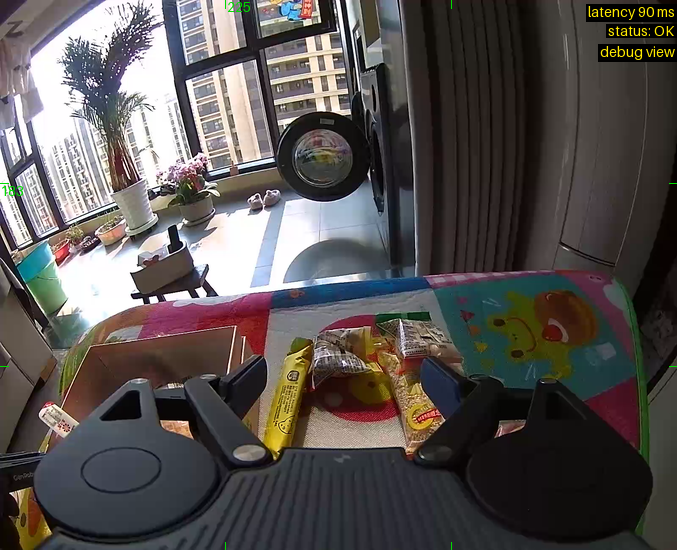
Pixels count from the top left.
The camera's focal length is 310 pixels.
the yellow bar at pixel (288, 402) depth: 9.8 inches
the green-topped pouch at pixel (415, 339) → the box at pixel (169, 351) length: 9.2 inches
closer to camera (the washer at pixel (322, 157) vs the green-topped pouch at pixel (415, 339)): The green-topped pouch
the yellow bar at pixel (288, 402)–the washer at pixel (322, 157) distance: 60.6 inches
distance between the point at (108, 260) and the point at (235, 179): 48.5 inches
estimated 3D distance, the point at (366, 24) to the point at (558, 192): 51.5 inches
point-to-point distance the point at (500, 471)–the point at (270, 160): 103.6 inches
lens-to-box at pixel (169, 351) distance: 10.7 inches
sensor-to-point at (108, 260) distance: 77.2 inches
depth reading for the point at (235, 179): 91.4 inches
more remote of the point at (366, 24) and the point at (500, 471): The point at (366, 24)
